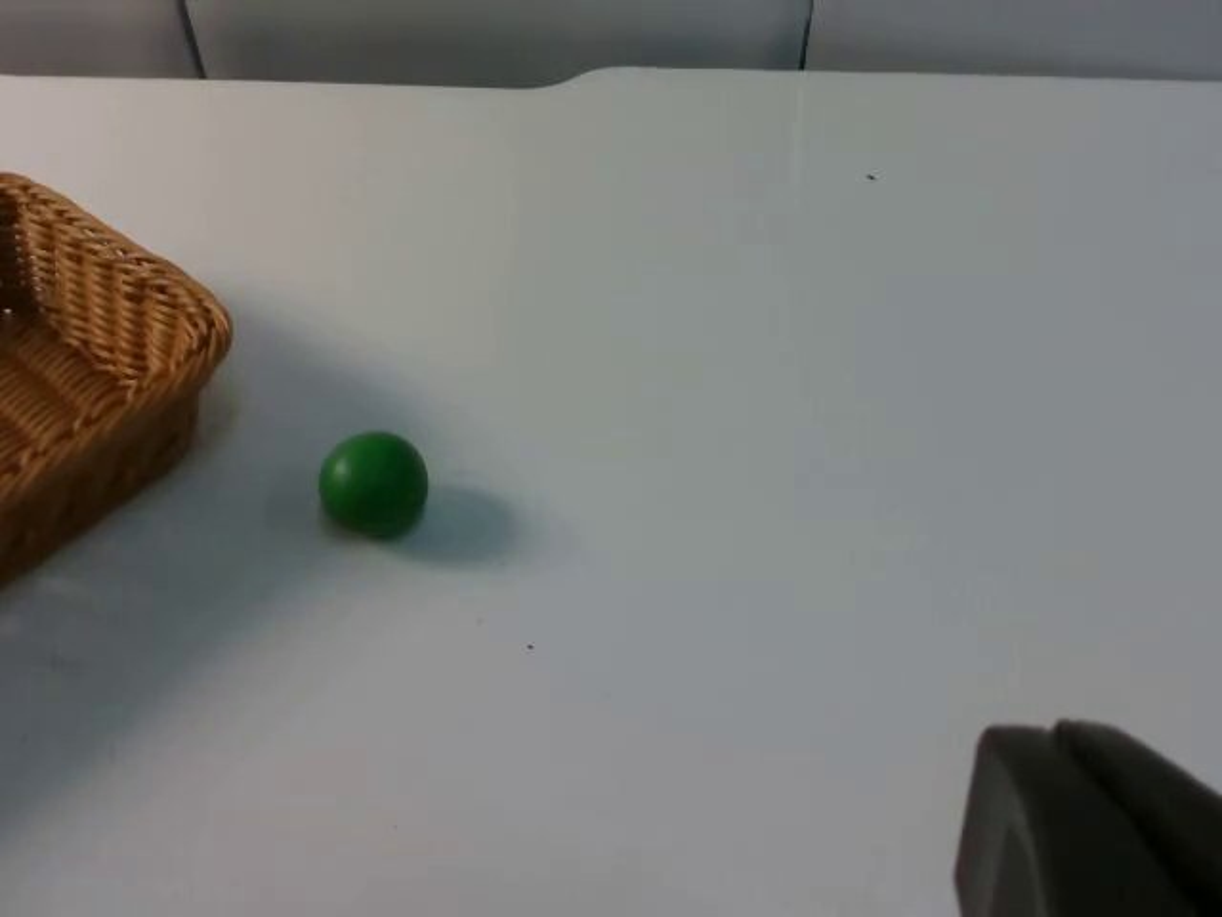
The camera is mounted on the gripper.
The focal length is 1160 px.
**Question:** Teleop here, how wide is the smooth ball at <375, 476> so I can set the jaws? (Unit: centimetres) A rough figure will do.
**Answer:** 4 cm

